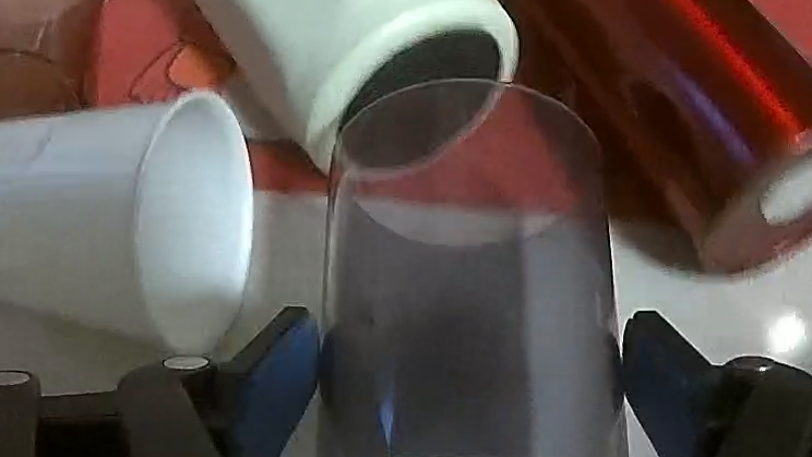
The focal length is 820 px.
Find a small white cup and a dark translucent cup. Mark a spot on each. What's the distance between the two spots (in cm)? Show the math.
Small white cup: pixel (114, 218), depth ≈ 16.4 cm
Dark translucent cup: pixel (472, 424), depth ≈ 11.4 cm
Offset in the image plane ≈ 8.1 cm
Depth offset = 16.4 - 11.4 = 5.0 cm
Straight-line distance = √(offset in the image plane² + depth offset²) = √(8.1² + 5.0²) = 9.5 cm
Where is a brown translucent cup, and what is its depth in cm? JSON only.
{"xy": [11, 1], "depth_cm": 21.4}
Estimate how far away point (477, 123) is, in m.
0.148
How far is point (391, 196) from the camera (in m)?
0.143
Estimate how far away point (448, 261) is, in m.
0.132
